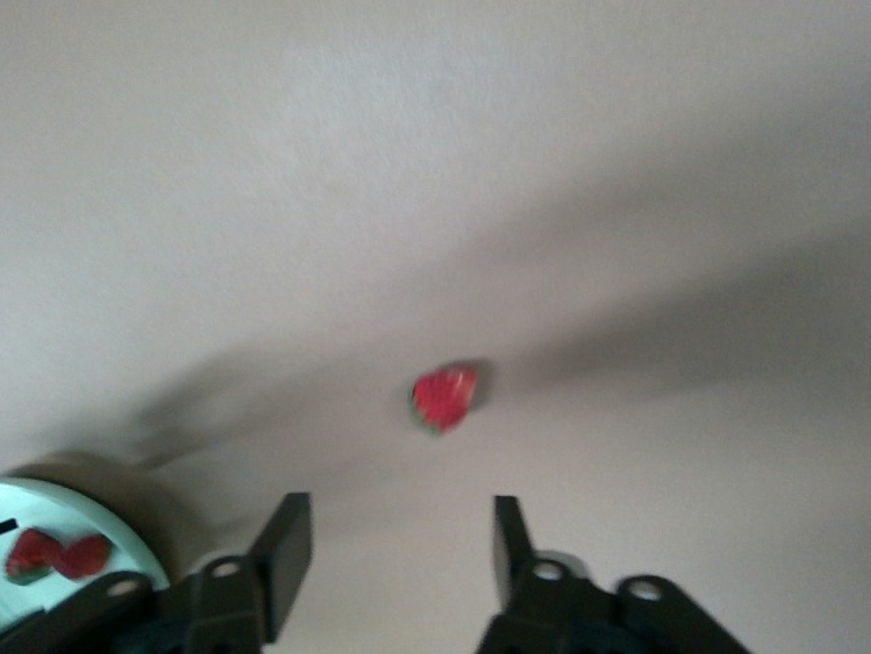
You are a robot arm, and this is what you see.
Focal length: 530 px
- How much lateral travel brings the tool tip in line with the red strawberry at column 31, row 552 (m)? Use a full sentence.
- Measured sideways from the fingers, the position of the red strawberry at column 31, row 552 is 0.260m to the left.
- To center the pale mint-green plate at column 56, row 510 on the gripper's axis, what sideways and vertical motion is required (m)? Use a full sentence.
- To line the gripper up with the pale mint-green plate at column 56, row 510 in its own frame, it should move 0.245m to the left and 0.083m down.
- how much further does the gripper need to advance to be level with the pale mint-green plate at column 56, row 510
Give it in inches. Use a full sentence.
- In the pointing direction, the distance still to close between the jaws and the pale mint-green plate at column 56, row 510 is 7.1in.
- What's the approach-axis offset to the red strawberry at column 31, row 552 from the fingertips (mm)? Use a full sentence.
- For the fingertips to be even with the red strawberry at column 31, row 552, the arm must advance 177mm.
